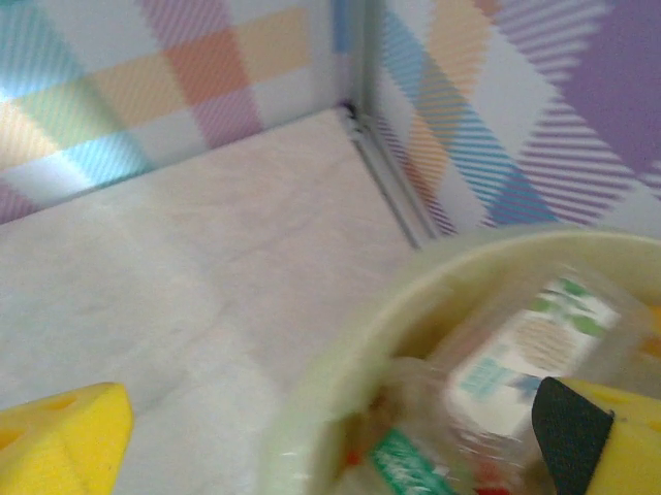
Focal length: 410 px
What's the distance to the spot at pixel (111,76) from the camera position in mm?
474

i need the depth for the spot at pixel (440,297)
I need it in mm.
219

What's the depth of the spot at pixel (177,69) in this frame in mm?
500

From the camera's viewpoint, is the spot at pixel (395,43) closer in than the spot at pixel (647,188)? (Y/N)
N.

